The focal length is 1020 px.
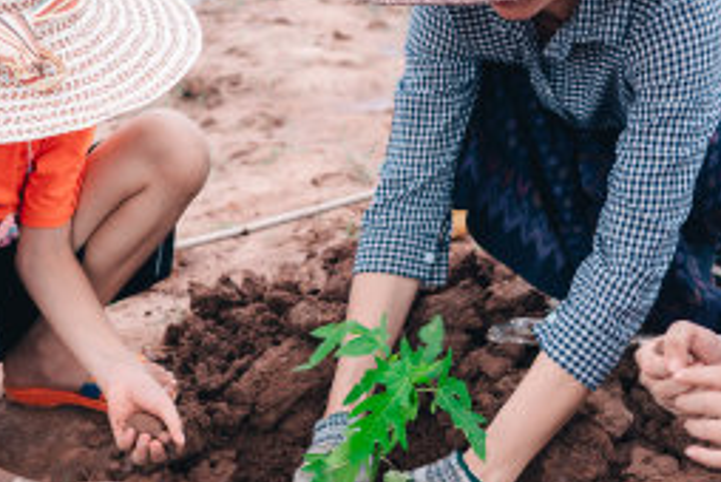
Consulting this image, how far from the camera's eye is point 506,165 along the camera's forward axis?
2218 millimetres

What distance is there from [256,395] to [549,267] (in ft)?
2.29

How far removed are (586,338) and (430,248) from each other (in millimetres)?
430

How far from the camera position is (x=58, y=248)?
2151 mm

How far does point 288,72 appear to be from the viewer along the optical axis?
4.79 m

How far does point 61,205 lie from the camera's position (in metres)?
2.15

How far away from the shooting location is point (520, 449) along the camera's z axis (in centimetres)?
174

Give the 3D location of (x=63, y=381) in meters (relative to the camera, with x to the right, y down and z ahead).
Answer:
(-0.68, 0.32, 2.40)

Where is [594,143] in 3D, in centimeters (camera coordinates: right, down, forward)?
(50, -21, 214)

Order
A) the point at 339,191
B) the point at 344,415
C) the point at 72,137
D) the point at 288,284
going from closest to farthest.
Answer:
the point at 344,415, the point at 72,137, the point at 288,284, the point at 339,191

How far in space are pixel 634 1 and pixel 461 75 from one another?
370 millimetres

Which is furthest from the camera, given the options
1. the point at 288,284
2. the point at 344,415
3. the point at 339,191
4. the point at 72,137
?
the point at 339,191

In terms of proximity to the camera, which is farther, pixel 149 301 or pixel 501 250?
pixel 149 301

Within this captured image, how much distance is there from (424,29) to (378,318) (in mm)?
582

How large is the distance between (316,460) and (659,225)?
2.37 feet

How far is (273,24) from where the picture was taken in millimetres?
5685

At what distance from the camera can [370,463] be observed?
172 cm

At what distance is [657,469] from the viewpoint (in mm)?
1865

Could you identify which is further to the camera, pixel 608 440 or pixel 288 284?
pixel 288 284

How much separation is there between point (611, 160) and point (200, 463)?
107cm

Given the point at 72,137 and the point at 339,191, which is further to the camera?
the point at 339,191

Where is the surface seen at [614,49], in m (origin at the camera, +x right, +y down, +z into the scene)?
(0.47, -0.36, 1.87)

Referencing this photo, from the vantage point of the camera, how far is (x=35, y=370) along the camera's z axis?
240 cm
